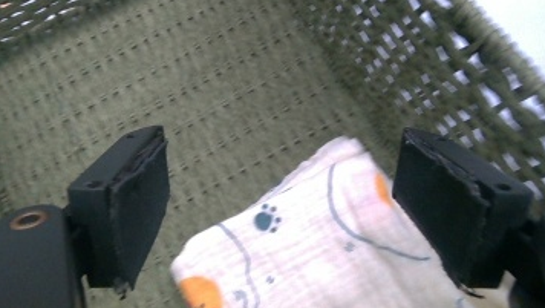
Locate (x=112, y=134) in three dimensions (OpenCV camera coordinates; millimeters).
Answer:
(-117, -15, 237)

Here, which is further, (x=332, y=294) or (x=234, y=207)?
(x=234, y=207)

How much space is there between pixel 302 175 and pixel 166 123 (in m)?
0.107

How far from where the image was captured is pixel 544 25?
254mm

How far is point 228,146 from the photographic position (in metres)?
0.232

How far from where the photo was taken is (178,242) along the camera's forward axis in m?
0.216

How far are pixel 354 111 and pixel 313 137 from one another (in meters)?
0.034

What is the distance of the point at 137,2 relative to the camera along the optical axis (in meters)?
0.267

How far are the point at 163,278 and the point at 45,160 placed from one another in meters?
0.123

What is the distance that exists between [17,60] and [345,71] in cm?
25.5

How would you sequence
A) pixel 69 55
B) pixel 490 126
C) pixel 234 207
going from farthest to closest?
pixel 69 55 → pixel 234 207 → pixel 490 126

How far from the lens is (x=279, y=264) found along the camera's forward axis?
189 millimetres

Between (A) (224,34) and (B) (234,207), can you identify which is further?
(A) (224,34)

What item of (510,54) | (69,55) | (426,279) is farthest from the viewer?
(69,55)

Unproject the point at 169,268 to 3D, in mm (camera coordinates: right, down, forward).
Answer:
(-67, 75, 212)

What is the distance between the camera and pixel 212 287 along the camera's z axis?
0.606 feet

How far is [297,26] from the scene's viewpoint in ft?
0.835

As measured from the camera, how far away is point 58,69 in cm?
25.3

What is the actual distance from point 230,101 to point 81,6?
0.492ft

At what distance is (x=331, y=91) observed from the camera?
240 mm

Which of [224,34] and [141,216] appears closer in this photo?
[141,216]

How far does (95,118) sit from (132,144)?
0.592 ft

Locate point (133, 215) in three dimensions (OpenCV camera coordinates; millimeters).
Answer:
(-33, 15, 78)
